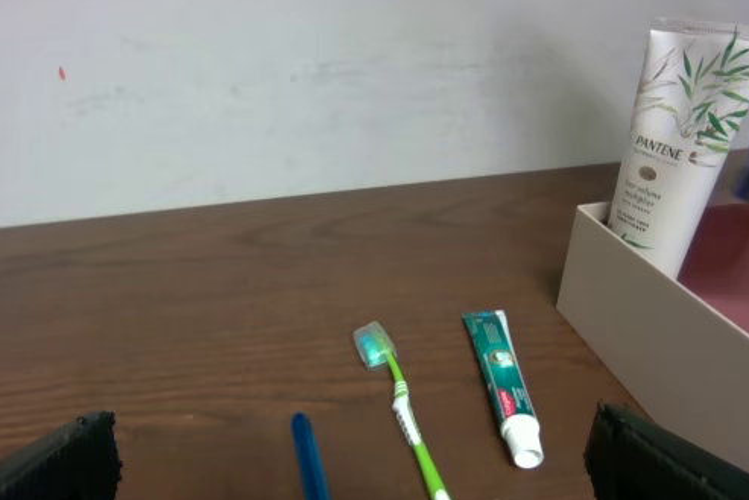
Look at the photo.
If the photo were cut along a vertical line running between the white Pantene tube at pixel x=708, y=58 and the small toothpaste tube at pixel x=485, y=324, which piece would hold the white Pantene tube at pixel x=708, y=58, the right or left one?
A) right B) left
A
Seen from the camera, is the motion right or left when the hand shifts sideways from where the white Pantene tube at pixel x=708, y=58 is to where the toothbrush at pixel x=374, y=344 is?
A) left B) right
A
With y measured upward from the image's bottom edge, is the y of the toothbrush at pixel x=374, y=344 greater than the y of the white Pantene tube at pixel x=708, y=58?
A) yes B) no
B
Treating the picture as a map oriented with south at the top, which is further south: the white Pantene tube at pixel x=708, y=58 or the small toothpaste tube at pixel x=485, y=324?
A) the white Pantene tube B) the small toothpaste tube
A
